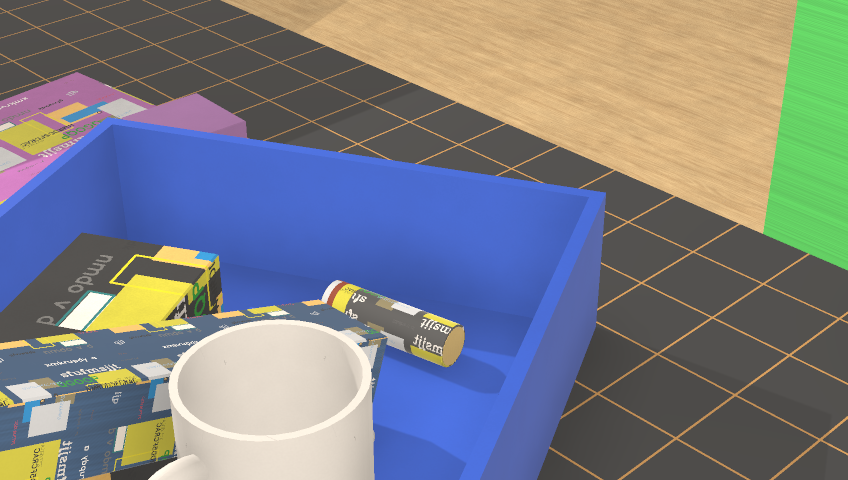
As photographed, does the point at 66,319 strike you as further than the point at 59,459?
Yes

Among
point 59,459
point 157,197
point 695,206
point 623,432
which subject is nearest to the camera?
point 59,459

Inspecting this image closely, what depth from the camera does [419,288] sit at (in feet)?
2.201

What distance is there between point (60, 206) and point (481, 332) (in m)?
0.212

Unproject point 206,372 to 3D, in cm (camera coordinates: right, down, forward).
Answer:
(-7.8, 4.8, 48.1)

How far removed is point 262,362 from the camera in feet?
1.621

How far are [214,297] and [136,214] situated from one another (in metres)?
0.145

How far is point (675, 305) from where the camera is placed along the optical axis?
0.672 m

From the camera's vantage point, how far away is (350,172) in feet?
2.131

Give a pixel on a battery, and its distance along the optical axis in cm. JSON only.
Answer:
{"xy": [400, 323], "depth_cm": 62.2}

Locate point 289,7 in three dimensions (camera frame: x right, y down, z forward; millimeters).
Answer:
(-305, -528, 3037)

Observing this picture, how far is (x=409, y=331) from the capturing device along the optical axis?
61.9 centimetres

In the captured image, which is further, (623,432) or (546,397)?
(623,432)

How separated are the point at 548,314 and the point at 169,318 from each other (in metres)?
0.152

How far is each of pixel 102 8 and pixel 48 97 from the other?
0.749ft

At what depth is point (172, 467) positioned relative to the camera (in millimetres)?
436

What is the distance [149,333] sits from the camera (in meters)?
0.509

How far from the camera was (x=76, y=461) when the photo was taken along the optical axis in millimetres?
458
